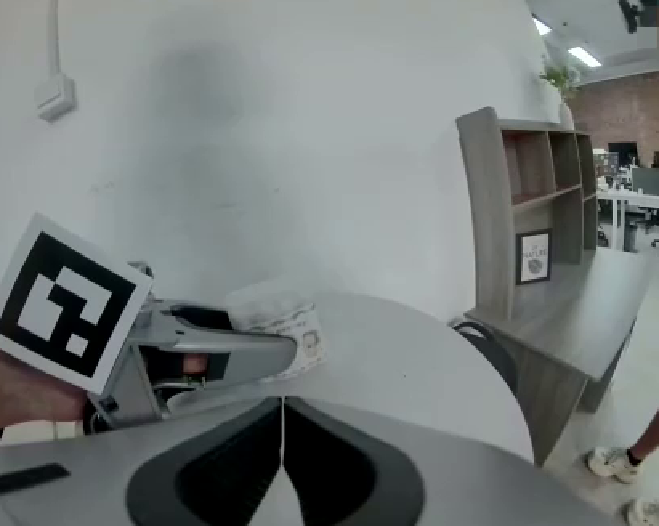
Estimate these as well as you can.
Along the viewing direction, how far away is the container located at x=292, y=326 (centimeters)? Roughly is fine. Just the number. 19
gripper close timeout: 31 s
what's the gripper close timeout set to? It's set to 31 s.
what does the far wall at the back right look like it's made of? It looks like brick.
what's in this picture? A wrist or hand-held gripper view of a rounded white table against a white wall, with a hand and a gripper-like device carrying a black and white marker on the left, and a gray wood-look desk with shelves on the right.
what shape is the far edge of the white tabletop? It's curved, like part of a circle.
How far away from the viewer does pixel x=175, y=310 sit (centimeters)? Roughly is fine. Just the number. 17
